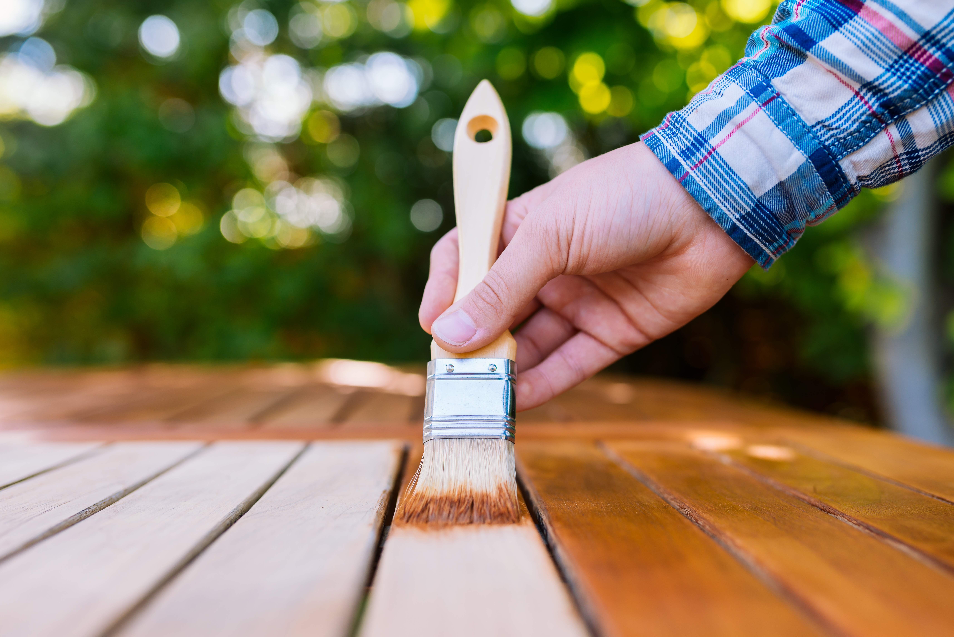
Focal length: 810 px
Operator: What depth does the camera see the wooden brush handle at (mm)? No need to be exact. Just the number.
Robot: 396
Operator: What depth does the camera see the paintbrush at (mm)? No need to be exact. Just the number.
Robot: 357
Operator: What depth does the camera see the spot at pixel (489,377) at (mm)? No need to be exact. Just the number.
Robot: 357
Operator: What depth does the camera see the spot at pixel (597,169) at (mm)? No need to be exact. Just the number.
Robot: 380
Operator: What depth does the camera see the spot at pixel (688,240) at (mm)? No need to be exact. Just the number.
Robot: 394
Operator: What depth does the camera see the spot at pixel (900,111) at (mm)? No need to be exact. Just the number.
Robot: 353
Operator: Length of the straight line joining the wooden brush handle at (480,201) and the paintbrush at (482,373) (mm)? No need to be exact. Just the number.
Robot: 90
